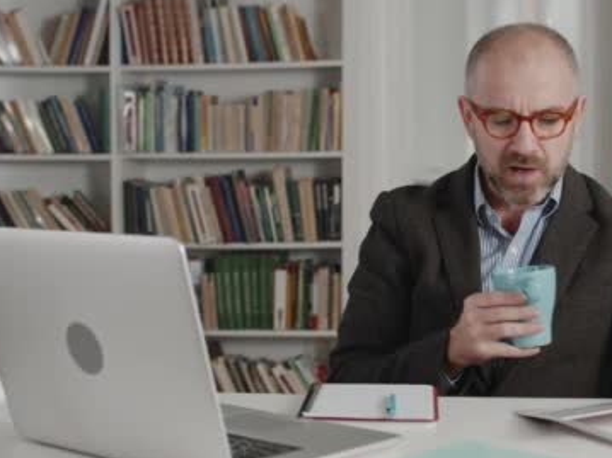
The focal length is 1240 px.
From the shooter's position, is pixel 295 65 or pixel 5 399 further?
pixel 295 65

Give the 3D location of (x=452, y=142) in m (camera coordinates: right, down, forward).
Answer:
(0.55, -0.33, 4.60)

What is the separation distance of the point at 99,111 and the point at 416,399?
3193 millimetres

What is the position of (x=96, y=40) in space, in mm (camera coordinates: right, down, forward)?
(-763, -690, 4561)

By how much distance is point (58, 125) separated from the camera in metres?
4.56

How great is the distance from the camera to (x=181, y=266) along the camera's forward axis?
3.94 ft

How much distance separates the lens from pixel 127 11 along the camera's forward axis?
4.51 meters

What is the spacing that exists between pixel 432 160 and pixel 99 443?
10.8 feet

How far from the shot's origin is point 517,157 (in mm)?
1931

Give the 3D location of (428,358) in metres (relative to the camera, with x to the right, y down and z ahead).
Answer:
(0.18, 0.20, 1.85)

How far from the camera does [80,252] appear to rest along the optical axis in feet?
4.28

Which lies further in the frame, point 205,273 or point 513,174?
point 205,273

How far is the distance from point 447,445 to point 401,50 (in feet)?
10.6

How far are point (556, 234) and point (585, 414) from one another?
1.82ft

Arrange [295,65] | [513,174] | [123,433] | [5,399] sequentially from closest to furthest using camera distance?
[123,433], [5,399], [513,174], [295,65]

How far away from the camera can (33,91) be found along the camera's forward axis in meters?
4.75

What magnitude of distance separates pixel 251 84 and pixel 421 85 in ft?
2.11

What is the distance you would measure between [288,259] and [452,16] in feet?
3.59

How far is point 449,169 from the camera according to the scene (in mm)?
4617

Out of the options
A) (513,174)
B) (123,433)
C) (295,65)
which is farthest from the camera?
(295,65)

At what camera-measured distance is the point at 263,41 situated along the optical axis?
4496 millimetres

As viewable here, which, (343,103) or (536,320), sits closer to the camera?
(536,320)

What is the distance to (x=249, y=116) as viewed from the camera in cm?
449
